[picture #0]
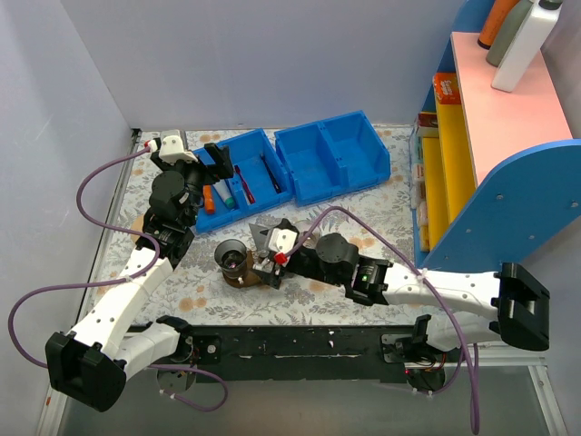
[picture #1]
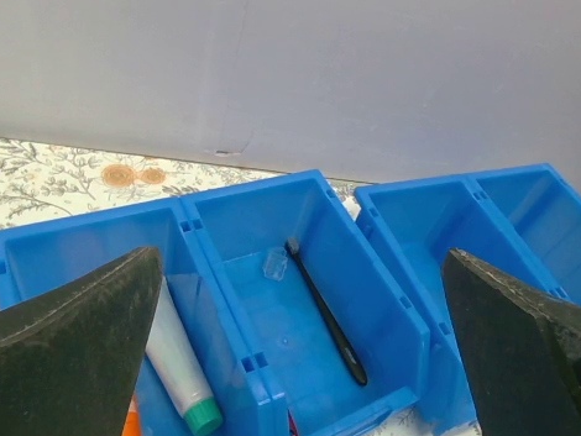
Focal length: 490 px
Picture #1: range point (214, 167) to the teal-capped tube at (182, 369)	293 mm.
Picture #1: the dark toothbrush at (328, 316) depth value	515 mm.
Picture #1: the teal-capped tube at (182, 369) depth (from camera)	424 mm.
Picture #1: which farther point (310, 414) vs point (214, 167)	Point (214, 167).
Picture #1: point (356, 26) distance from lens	538 mm.
